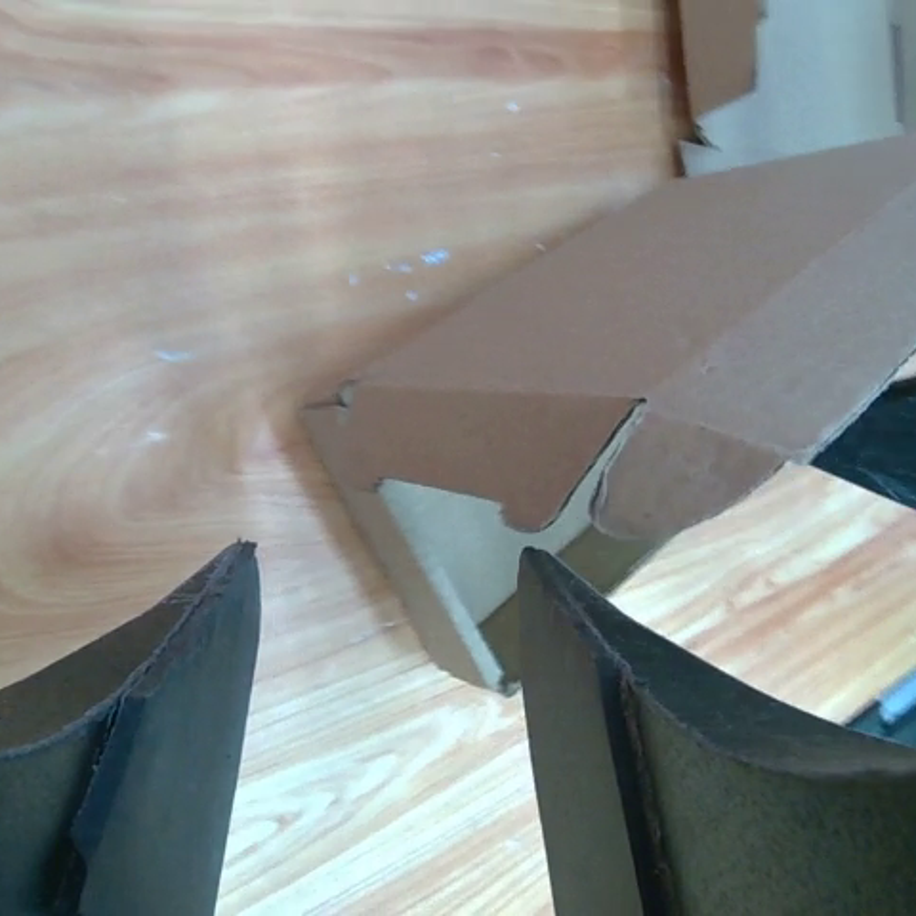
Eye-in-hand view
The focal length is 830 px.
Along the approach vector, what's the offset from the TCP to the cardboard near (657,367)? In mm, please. 16
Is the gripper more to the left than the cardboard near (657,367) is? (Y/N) Y
